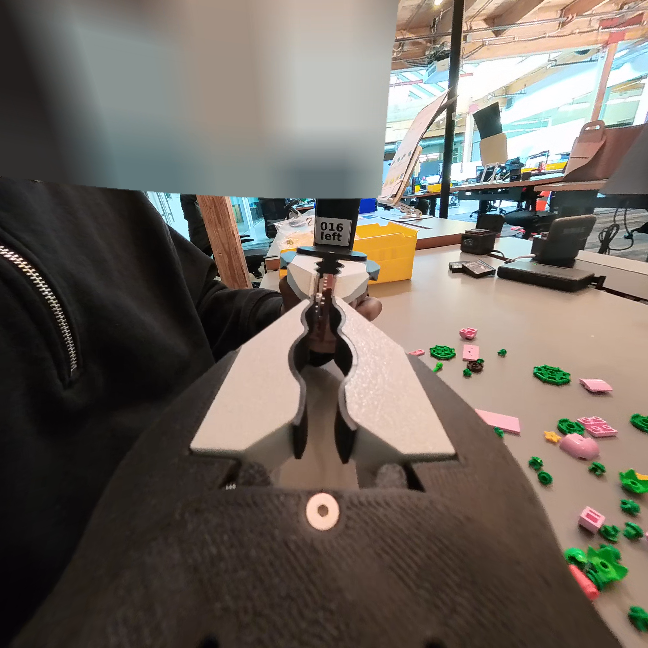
1. How far apart are pixel x=347, y=209 and pixel x=636, y=7 in real space, point to point?
(1) 3441.6 cm
(2) 417.8 cm
(3) 843.7 cm
(4) 1704.0 cm
3
2. Please give distance of pixel x=384, y=272 from pixel x=542, y=621.
(1) 37.9 cm
(2) 57.3 cm
(3) 86.5 cm
(4) 25.1 cm
2
3. ok so pixel x=586, y=106 and pixel x=347, y=209, which one is further away from the camera in this shot
(1) pixel x=347, y=209
(2) pixel x=586, y=106
2
4. i need the depth for pixel x=542, y=621
(1) 2.4 cm
(2) 3.8 cm
(3) 6.2 cm
(4) 1.5 cm
2
5. If I'm looking through this camera, how far away is pixel x=384, y=272?
(1) 58.2 cm
(2) 98.7 cm
1
6. does pixel x=636, y=7 sit further than 200 cm away from the lens
(1) Yes
(2) No
1
